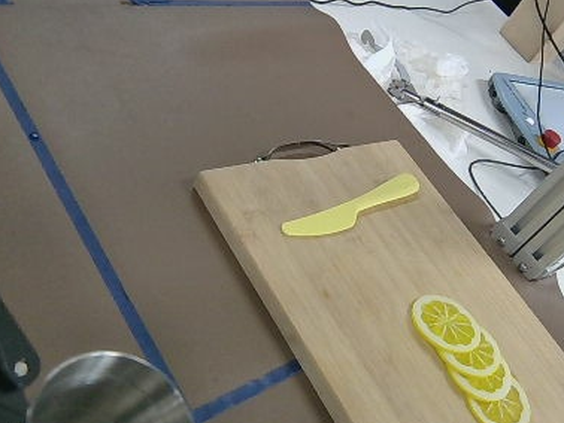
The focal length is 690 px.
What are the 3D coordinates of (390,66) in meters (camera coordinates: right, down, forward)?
(0.151, -0.205, 0.952)

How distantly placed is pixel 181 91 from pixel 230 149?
75 millimetres

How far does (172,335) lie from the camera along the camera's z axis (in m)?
0.473

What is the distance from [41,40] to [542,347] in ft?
1.653

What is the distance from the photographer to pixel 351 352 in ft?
1.638

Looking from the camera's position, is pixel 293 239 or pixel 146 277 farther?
pixel 293 239

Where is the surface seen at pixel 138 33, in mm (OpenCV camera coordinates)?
(-136, -170, 667)

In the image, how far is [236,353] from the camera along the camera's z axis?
483 mm

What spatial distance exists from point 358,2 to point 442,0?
0.243m

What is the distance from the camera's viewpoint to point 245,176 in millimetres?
571

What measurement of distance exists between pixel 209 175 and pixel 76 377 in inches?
14.33

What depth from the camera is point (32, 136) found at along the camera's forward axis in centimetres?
53.6

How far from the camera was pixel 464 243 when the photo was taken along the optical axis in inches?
24.90

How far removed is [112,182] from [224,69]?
0.203 metres

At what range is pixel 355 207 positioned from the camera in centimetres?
59.7

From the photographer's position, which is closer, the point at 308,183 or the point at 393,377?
the point at 393,377

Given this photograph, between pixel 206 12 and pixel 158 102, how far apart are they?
0.555 ft

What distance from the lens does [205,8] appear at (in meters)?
0.740

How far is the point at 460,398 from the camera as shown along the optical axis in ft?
1.675

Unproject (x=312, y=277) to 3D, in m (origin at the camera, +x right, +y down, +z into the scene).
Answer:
(0.024, 0.051, 0.530)

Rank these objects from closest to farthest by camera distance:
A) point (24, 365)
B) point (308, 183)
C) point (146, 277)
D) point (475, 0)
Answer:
point (24, 365), point (146, 277), point (308, 183), point (475, 0)

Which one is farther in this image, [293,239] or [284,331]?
[293,239]

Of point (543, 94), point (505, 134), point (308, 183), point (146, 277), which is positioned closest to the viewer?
point (146, 277)
